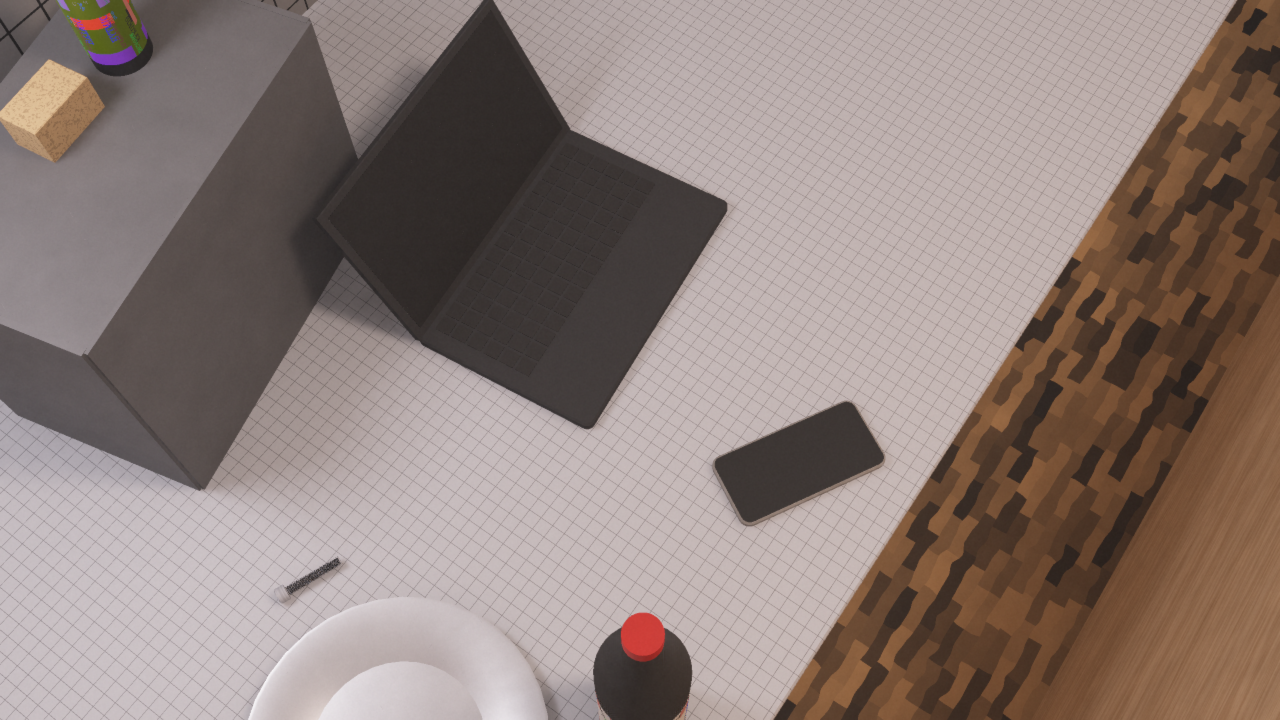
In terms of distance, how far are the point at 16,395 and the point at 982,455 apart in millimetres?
1313

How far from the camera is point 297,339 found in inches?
51.84

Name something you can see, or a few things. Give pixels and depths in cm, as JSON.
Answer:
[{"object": "box", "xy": [51, 110], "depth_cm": 103.2}, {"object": "bottle", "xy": [642, 672], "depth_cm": 91.6}]

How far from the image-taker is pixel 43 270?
101.4 cm

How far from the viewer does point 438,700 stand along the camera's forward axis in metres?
1.151

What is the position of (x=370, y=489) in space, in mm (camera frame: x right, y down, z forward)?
(-261, 125, 1245)

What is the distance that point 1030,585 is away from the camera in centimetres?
183.0

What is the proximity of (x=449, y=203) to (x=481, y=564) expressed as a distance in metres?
0.364

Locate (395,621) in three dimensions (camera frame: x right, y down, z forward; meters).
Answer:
(-0.224, 0.239, 1.175)

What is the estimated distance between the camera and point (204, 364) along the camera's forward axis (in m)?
1.158

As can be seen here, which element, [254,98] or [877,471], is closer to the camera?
[254,98]

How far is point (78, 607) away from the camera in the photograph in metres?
1.193

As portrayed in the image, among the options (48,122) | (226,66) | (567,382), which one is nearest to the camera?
(48,122)

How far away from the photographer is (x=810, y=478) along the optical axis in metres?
1.240

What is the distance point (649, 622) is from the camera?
88.2cm

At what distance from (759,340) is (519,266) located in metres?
0.261

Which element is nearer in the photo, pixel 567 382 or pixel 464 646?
pixel 464 646

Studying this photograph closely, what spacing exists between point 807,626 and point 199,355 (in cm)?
60.2
